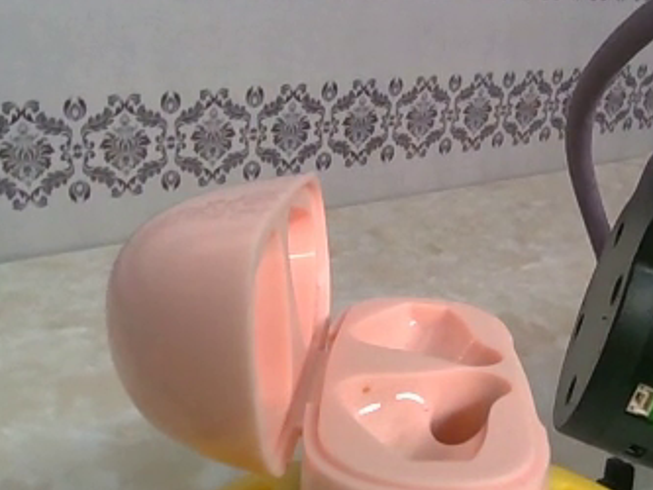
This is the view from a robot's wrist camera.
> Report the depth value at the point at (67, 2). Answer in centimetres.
45.8
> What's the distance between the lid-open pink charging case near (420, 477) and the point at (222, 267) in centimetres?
2.2
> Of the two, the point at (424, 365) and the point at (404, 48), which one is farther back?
point at (404, 48)
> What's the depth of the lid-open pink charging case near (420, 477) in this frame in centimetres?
5.6
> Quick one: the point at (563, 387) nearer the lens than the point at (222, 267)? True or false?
false
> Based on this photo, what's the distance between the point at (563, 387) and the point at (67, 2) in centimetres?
38.9
